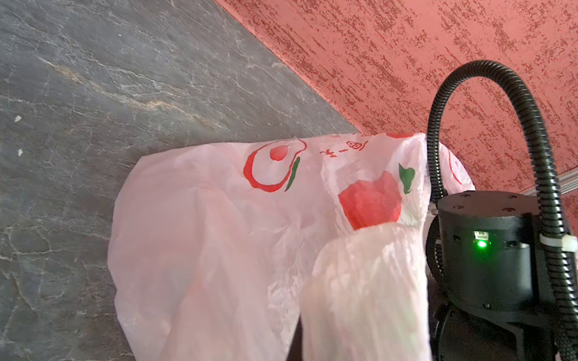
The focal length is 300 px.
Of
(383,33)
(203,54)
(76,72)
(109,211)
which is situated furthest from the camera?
(383,33)

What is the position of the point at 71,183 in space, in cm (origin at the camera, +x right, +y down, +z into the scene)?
(-17.6, 0.0, 26.6)

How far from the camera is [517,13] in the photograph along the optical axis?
1.522 ft

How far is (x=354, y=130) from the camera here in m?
0.649

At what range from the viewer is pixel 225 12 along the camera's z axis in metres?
0.519

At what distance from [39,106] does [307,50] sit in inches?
17.21

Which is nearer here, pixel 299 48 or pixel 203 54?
pixel 203 54

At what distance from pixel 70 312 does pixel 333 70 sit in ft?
1.754

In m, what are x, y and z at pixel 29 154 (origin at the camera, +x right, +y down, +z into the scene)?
(-0.201, -0.021, 0.255)

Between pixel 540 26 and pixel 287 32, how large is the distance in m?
0.463

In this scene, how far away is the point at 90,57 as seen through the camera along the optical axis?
32.3 cm

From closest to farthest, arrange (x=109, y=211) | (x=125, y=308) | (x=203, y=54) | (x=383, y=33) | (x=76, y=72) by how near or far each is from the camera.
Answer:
(x=125, y=308) < (x=109, y=211) < (x=76, y=72) < (x=203, y=54) < (x=383, y=33)

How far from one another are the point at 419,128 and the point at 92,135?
2.040 feet

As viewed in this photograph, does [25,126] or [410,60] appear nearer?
[25,126]

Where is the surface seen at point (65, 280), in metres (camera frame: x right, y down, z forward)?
(-0.158, 0.065, 0.239)

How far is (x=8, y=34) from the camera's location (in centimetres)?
28.2

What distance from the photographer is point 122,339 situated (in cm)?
24.5

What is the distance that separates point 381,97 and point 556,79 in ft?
1.131

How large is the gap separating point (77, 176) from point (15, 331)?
0.108m

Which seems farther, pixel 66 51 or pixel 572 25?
pixel 572 25

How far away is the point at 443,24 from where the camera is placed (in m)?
0.498

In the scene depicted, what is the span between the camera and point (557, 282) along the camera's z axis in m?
0.143

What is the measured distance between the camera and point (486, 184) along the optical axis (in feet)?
2.534
